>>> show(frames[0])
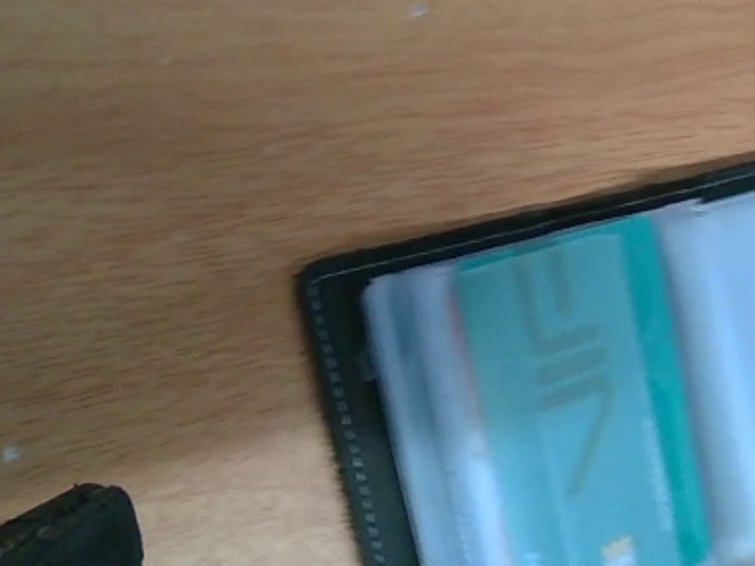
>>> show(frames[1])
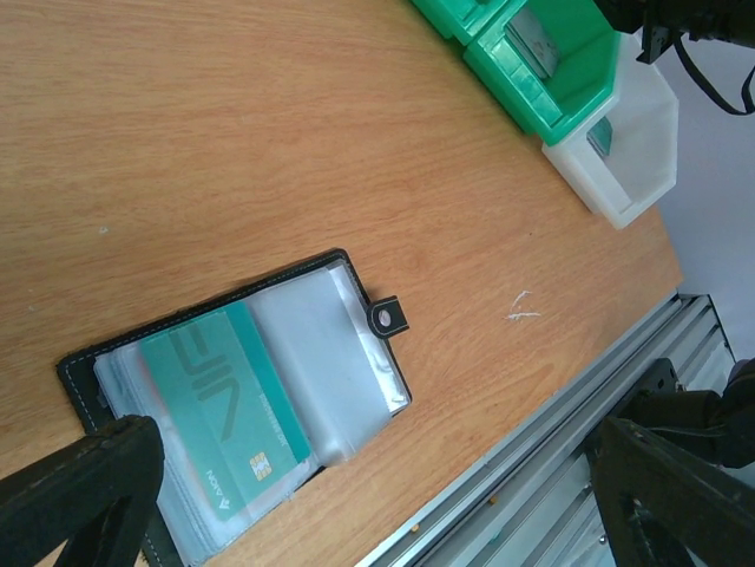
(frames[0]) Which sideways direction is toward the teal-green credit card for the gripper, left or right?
right

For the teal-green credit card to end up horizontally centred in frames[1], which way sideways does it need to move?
right

